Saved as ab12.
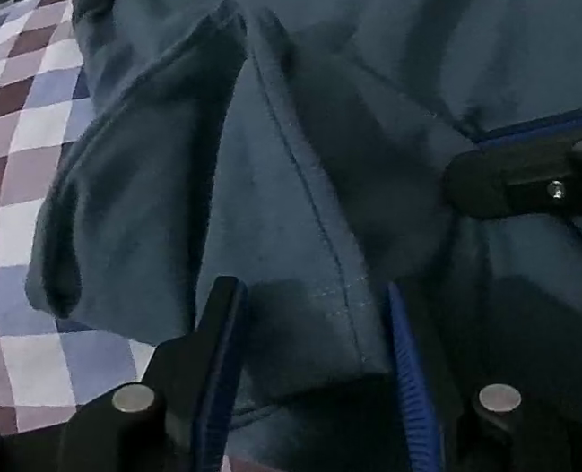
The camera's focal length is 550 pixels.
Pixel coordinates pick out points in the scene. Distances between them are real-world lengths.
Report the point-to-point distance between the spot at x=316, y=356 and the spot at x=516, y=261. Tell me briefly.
Roughly 6.1 centimeters.
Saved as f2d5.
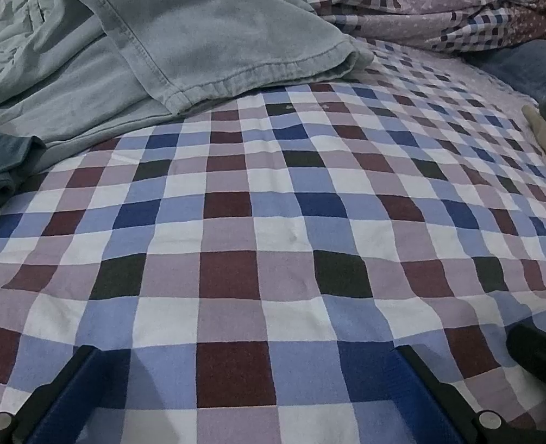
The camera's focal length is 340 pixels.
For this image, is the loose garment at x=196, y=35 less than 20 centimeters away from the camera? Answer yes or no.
no
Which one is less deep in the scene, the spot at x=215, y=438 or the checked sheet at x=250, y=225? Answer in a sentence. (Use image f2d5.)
That's the spot at x=215, y=438.
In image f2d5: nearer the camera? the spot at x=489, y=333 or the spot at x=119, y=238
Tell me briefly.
Going with the spot at x=489, y=333.
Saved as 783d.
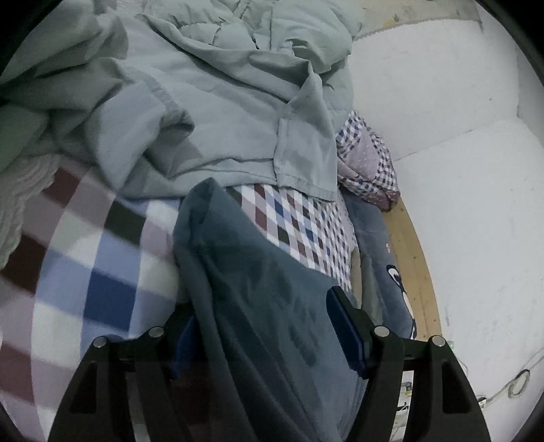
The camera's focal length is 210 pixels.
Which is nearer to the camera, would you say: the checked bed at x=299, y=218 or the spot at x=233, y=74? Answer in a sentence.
It's the spot at x=233, y=74.
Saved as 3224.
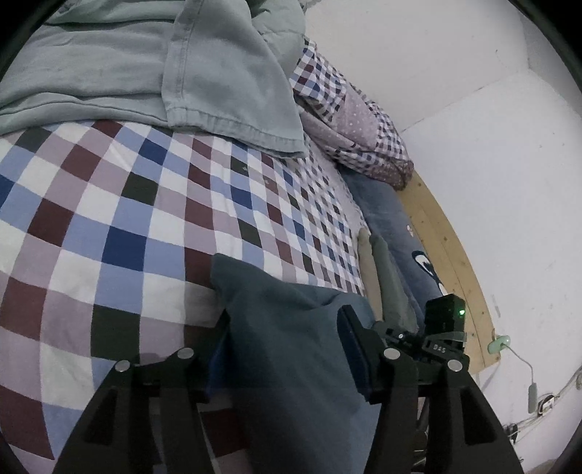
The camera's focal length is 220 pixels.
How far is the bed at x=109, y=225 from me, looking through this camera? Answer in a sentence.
It's roughly 9.5 centimeters from the lens.
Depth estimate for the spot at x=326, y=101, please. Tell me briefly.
56.7 centimeters from the camera.
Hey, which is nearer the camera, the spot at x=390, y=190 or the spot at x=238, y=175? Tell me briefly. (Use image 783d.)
the spot at x=238, y=175
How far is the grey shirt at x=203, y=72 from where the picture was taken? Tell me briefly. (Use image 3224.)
Roughly 17.4 centimeters from the viewpoint.
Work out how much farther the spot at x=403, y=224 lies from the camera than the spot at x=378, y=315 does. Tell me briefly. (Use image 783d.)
57.0 centimeters farther.
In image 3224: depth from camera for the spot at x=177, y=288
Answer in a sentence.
That's 11.2 centimeters.
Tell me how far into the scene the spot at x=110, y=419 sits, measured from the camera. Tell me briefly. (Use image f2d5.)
Close to 7.8 centimeters.
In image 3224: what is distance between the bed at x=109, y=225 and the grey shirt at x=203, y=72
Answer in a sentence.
It comes to 20.0 centimeters.
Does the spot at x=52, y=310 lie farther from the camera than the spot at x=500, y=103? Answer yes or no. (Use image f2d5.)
no
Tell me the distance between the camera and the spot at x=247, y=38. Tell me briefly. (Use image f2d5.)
Close to 31.0 centimeters.
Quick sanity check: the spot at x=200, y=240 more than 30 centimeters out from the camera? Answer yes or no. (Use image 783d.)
no
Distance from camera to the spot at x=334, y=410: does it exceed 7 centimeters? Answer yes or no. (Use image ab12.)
yes
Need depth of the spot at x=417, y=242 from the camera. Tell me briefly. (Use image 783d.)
Roughly 110.5 centimeters.
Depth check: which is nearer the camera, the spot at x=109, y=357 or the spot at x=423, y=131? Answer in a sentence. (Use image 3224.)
The closer one is the spot at x=109, y=357.
